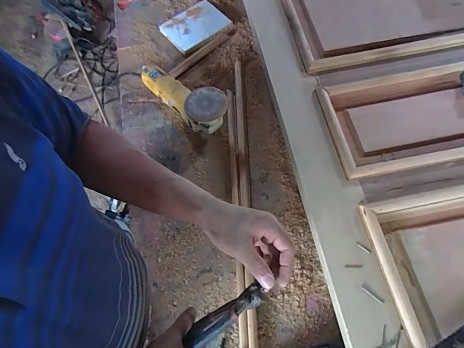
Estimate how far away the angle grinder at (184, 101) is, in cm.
76.4
